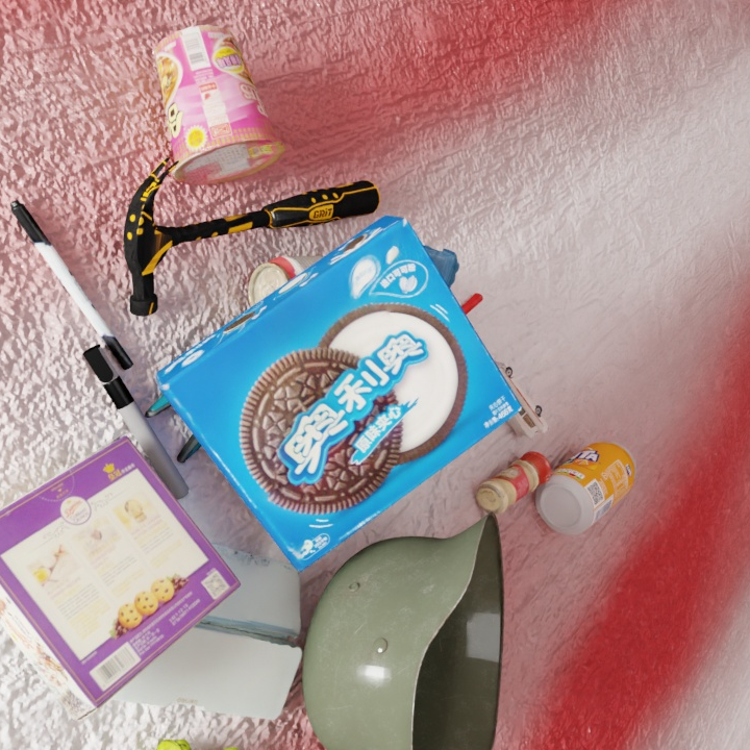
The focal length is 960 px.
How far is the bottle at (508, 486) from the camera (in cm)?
110.8
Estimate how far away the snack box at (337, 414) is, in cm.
78.8
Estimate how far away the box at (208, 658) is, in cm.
76.7
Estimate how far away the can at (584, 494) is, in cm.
119.3
